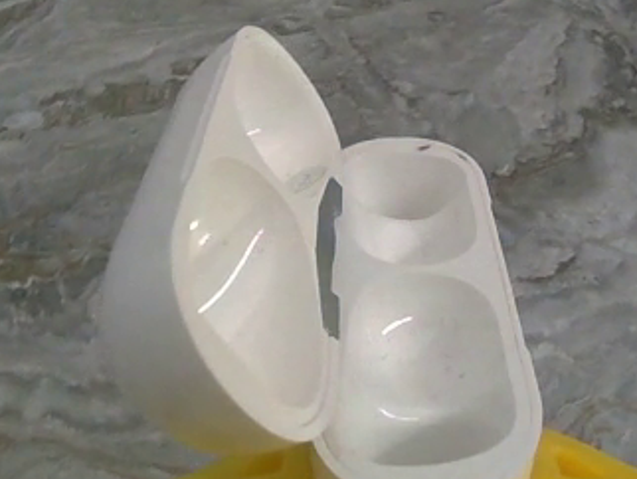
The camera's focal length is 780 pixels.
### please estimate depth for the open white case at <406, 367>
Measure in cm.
7.8 cm

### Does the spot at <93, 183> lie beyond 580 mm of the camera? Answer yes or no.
No

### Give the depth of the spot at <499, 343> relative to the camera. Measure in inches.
3.1 in

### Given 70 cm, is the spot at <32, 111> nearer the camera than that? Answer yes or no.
Yes

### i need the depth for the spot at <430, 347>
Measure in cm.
7.9 cm

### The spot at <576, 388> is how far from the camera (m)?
0.328 m

